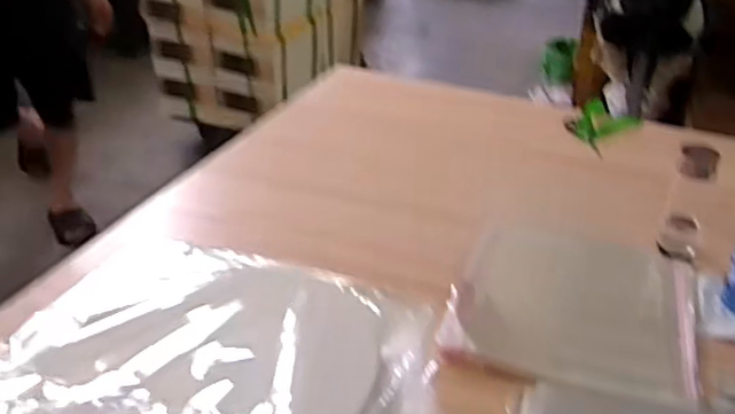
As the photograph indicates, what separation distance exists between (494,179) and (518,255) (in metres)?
0.20

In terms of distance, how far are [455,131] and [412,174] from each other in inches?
6.55

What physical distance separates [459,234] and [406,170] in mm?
206

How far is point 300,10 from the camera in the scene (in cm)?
244.9

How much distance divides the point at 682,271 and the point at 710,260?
6.2 centimetres

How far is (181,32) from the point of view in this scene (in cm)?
245.9

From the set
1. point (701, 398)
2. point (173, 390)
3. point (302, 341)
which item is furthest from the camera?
point (701, 398)

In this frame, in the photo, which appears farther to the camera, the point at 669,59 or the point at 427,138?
the point at 669,59

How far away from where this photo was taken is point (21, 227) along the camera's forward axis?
8.064ft

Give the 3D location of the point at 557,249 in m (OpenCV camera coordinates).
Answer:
(0.304, 0.068, 1.023)

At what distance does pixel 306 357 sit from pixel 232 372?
0.219 feet

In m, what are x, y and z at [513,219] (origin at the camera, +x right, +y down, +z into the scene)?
(0.244, 0.021, 1.077)

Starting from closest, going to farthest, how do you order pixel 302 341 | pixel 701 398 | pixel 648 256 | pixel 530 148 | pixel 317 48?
pixel 302 341 → pixel 701 398 → pixel 648 256 → pixel 530 148 → pixel 317 48

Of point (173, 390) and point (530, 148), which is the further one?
point (530, 148)

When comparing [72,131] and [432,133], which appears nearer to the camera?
[432,133]

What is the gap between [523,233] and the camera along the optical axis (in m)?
1.05

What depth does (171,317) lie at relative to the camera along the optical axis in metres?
0.60

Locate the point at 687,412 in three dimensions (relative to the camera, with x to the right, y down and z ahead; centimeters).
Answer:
(39.2, 25.4, 77.0)

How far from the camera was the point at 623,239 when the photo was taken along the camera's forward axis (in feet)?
3.40

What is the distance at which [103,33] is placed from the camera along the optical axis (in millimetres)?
2238

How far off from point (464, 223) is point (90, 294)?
58.6cm

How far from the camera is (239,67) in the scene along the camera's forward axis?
2.46 metres

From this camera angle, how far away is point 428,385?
2.190 feet
